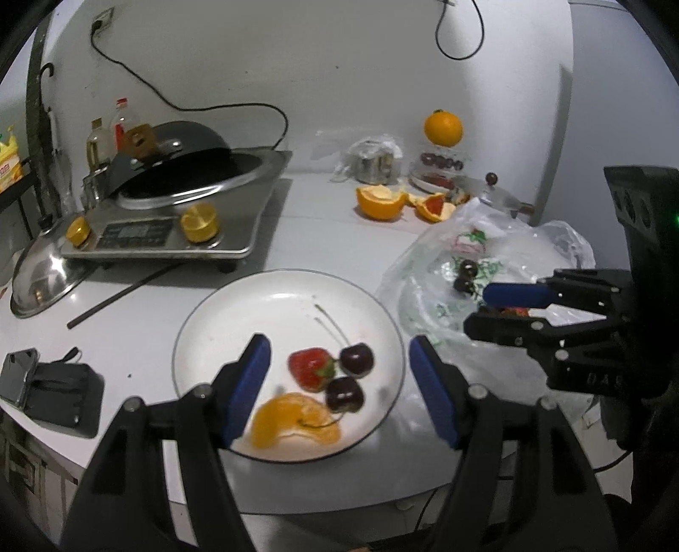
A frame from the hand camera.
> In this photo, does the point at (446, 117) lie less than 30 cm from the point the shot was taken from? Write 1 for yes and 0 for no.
0
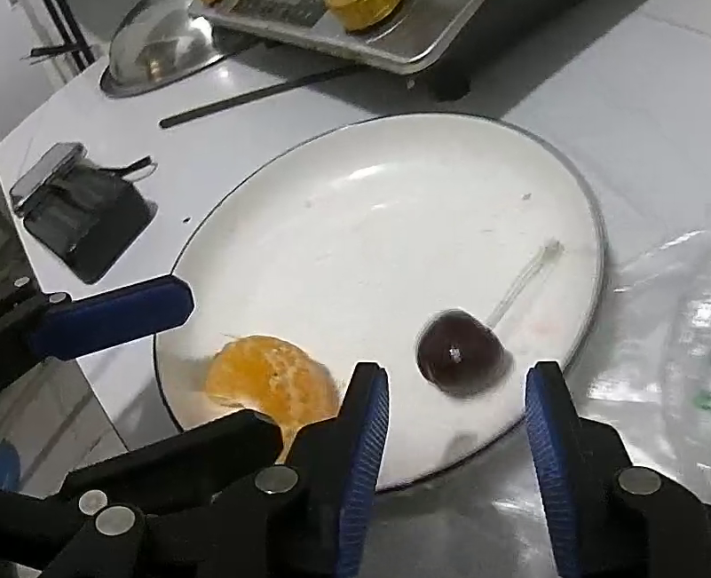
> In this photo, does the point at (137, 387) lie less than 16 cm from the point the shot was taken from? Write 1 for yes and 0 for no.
0
